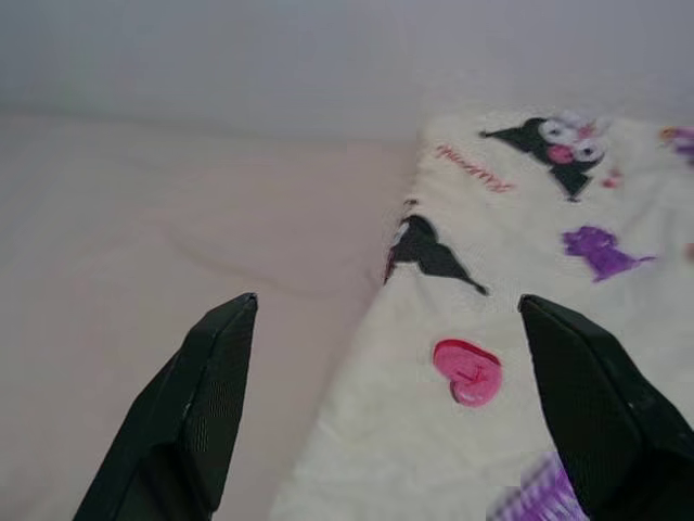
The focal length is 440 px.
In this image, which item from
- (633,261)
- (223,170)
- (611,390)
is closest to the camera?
(611,390)

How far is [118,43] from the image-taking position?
0.98 meters

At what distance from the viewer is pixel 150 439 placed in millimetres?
64

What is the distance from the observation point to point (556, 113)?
0.84 meters

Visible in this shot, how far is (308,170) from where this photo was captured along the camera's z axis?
2.847ft

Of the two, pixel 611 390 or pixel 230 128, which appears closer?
pixel 611 390

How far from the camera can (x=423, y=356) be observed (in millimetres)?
477

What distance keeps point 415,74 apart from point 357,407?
2.339 ft

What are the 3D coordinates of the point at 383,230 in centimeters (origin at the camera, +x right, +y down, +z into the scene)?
(5.5, -3.9, 70.0)

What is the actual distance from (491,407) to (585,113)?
0.67m

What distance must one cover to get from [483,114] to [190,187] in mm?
581

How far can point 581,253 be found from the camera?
22.88 inches

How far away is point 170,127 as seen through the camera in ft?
3.36

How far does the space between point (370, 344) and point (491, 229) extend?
0.826 feet

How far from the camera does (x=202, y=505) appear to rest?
0.07 meters

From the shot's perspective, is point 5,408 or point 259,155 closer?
point 5,408

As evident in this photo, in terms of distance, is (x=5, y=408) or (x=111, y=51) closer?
(x=5, y=408)

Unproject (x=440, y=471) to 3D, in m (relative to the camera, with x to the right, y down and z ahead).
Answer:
(0.083, 0.195, 0.396)

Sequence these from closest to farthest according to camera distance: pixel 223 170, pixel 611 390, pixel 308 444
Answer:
pixel 611 390, pixel 308 444, pixel 223 170

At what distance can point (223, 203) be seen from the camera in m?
0.80

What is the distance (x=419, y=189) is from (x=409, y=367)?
0.32m

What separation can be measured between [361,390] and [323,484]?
101 millimetres

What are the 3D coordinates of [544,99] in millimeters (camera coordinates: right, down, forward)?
(398, -316, 892)
